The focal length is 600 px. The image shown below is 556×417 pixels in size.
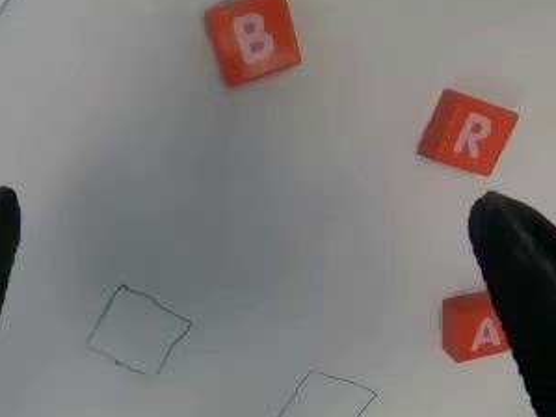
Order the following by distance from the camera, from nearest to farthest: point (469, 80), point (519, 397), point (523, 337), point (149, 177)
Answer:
point (523, 337)
point (149, 177)
point (469, 80)
point (519, 397)

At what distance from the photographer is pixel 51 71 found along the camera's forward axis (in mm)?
227

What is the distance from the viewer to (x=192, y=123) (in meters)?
0.25

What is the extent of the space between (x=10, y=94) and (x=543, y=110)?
0.23m

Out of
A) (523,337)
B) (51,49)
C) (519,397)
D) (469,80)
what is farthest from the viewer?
(519,397)

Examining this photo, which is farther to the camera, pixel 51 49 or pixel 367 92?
pixel 367 92

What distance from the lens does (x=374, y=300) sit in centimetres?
30.5

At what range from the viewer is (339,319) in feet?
0.99

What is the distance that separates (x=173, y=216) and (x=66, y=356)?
85 millimetres

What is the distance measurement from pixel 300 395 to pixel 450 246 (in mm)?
106

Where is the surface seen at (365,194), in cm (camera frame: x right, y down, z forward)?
(3.8, -0.6, 28.2)

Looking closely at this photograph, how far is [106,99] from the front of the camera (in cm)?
23.6

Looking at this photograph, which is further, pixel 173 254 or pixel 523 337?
pixel 173 254

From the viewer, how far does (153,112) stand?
0.24m

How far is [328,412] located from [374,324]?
0.06 m

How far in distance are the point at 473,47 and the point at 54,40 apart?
0.17m

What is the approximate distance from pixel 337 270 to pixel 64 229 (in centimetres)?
12.9

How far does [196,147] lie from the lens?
0.25m

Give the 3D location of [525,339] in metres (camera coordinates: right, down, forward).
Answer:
(0.042, 0.023, 0.110)

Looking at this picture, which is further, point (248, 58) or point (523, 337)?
point (248, 58)

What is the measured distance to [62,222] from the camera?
0.25 metres

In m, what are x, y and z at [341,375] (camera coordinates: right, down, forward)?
(0.032, 0.086, 0.315)

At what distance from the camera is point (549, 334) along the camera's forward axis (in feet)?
0.34
